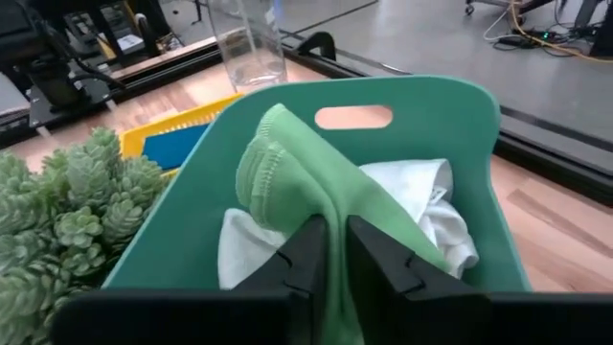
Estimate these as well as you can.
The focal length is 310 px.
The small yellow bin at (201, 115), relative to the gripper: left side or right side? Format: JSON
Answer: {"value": "left"}
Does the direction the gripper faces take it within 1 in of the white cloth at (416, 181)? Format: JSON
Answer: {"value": false}
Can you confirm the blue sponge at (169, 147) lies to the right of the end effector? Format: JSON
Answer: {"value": false}
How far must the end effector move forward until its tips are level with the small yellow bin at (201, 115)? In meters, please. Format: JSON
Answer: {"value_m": 0.279}
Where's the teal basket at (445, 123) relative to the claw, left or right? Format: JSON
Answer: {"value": "right"}
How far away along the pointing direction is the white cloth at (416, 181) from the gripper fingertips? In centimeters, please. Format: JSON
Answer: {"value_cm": 8.8}
